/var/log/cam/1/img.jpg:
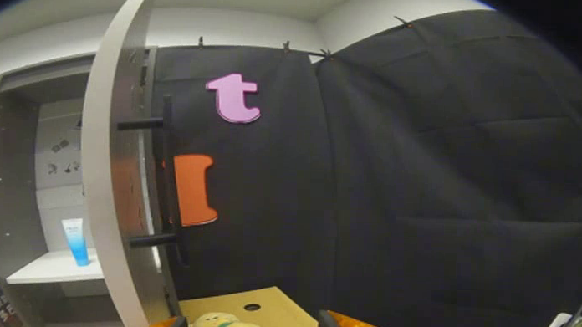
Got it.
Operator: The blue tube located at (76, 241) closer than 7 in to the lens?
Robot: No.
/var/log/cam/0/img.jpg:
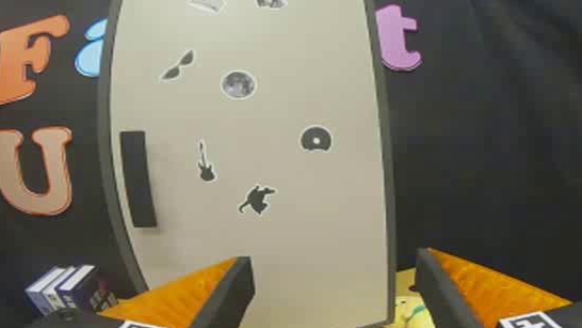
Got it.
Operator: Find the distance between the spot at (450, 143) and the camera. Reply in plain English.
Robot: Along the camera's viewing axis, the spot at (450, 143) is 46.5 in out.
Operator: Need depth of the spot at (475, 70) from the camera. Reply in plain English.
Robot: The range from the camera to the spot at (475, 70) is 44.3 in.
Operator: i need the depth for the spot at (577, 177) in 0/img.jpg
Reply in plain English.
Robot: The photo places the spot at (577, 177) in 0/img.jpg at a depth of 31.2 in.
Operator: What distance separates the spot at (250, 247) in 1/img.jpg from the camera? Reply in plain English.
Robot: The estimated depth of the spot at (250, 247) in 1/img.jpg from the camera is 39.1 in.
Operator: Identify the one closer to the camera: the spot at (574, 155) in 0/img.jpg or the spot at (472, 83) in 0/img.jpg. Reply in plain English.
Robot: For the spot at (574, 155) in 0/img.jpg versus the spot at (472, 83) in 0/img.jpg, closer to the camera is the spot at (574, 155) in 0/img.jpg.
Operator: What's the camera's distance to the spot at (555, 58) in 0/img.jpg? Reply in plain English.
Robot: The spot at (555, 58) in 0/img.jpg appears at a camera distance of 32.8 in.
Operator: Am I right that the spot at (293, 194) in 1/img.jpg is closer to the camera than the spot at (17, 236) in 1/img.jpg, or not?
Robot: No.
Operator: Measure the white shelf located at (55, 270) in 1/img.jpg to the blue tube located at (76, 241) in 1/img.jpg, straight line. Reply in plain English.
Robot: The actual distance between the white shelf located at (55, 270) in 1/img.jpg and the blue tube located at (76, 241) in 1/img.jpg is close to 4.1 in.
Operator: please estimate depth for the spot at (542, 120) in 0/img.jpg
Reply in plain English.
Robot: From where the picture was taken, the spot at (542, 120) in 0/img.jpg is about 35.7 in away.
